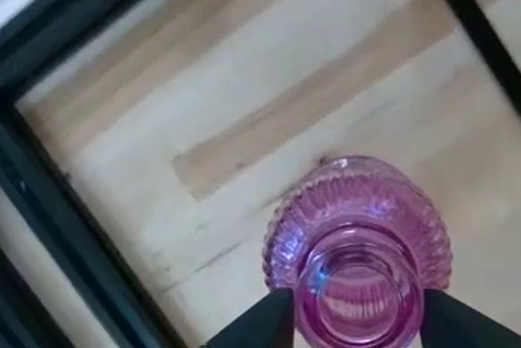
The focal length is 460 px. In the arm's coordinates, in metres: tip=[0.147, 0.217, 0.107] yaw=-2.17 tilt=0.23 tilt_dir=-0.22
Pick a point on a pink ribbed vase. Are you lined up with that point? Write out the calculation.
Pink ribbed vase: at (359, 261)
Where the gripper would land: (364, 310)
Offset right in the image ≈ -0.001 m
Offset up in the image ≈ 0.014 m
Image right, in the arm's axes = (cos(yaw), sin(yaw)) = (cos(-2.17), sin(-2.17)) = (-0.564, -0.826)
Image up, in the arm's axes = (-sin(yaw), cos(yaw)) = (0.826, -0.564)
Move = offset right · image right + offset up · image up = -0.001 · (-0.564, -0.826) + 0.014 · (0.826, -0.564) = (0.012, -0.007) m
Target = tip + move = (0.147, 0.217) + (0.012, -0.007) = (0.159, 0.210) m
Distance to move = √(0.012² + (-0.007)²) = 0.014 m
Lined up (within 0.02 m)? 0.014 < 0.02, so yes
